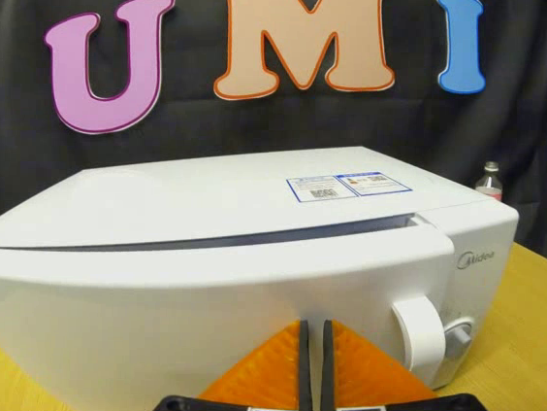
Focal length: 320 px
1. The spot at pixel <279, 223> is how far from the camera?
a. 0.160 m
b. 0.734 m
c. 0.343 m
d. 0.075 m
a. 0.160 m
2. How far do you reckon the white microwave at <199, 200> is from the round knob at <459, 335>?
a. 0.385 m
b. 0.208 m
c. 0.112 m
b. 0.208 m
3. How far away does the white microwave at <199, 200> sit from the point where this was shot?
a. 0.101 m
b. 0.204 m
b. 0.204 m
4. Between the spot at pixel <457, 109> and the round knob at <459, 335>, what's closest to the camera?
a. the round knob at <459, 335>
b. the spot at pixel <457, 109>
a. the round knob at <459, 335>
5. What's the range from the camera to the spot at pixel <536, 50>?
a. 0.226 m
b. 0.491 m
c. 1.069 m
b. 0.491 m
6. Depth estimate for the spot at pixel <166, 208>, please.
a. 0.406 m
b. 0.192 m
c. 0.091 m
b. 0.192 m
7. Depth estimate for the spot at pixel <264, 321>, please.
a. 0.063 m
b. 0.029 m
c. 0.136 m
c. 0.136 m
